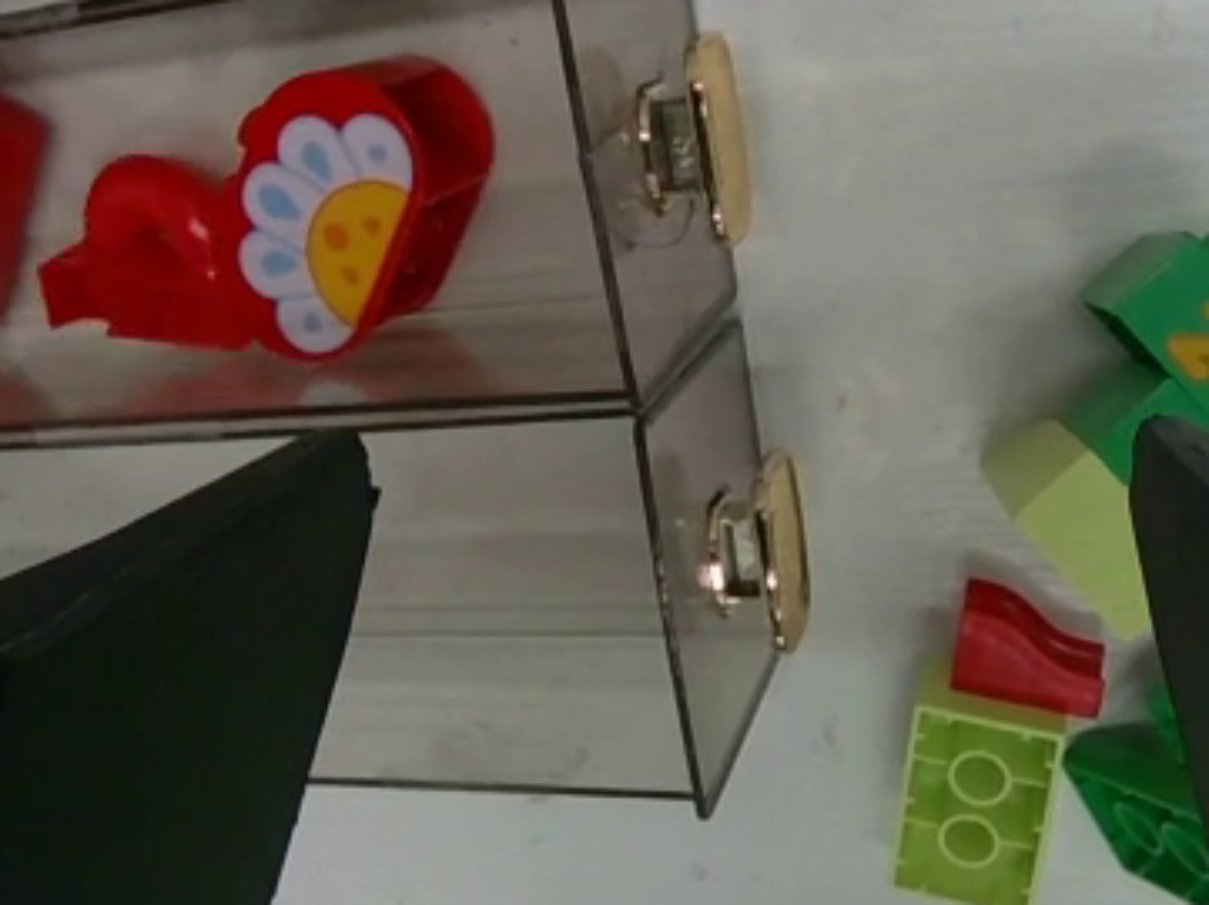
Depth reading at the green brick near (x=982, y=759)?
Answer:
Approximately 11.0 inches
Would you mind estimating how wide the green brick near (x=982, y=759) is?
Answer:
Approximately 1.2 inches
The small dark green lego near (x=1126, y=772) is how far from the green brick near (x=982, y=759)?
Answer:
Approximately 1.2 inches
Say the depth of the small dark green lego near (x=1126, y=772).
Answer:
Approximately 10.9 inches
